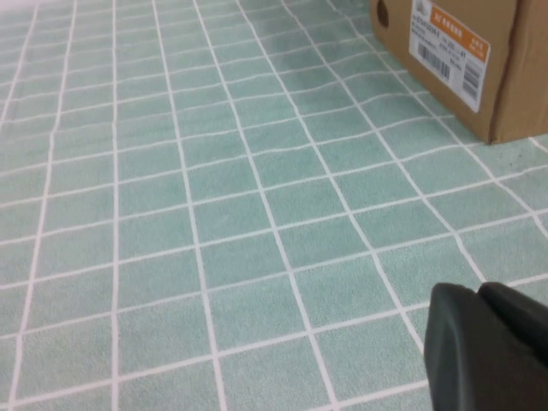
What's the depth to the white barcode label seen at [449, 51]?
35.6 cm
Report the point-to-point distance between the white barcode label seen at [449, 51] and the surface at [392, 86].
6.2 cm
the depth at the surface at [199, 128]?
39.4 cm
